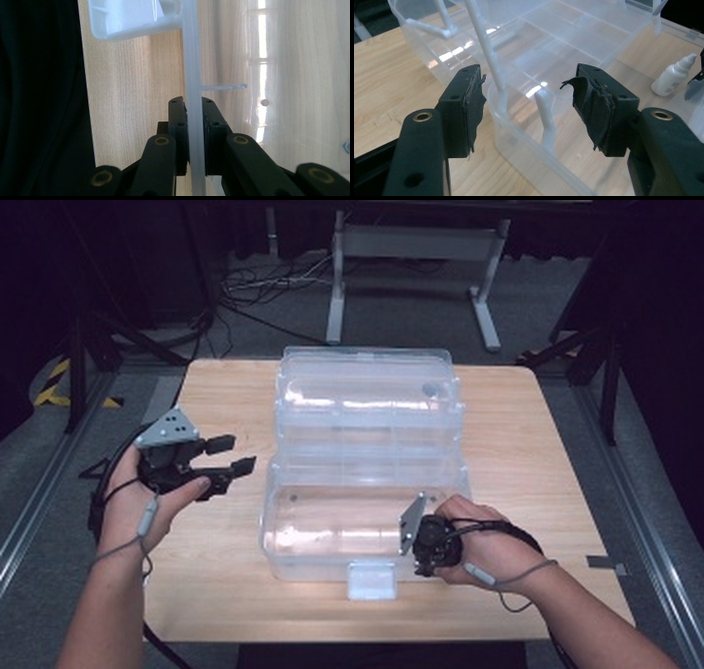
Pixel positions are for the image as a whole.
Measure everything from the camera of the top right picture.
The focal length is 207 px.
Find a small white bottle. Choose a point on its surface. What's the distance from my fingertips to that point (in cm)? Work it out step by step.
Where the fingertips would meet: at (531, 97), depth: about 11.4 cm
Small white bottle: at (673, 71), depth: about 32.5 cm
Forward = object depth - fingertip depth = 32.5 - 11.4 = 21.1 cm
Right of the fingertips: about 24.4 cm
Down from the fingertips: about -2.8 cm
Total distance = sqrt(forward^2 + right^2 + down^2) = sqrt(21.1^2 + 24.4^2 + (-2.8)^2) = 32.4 cm
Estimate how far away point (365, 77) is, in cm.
35.3
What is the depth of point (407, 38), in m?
0.302
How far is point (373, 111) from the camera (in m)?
0.310
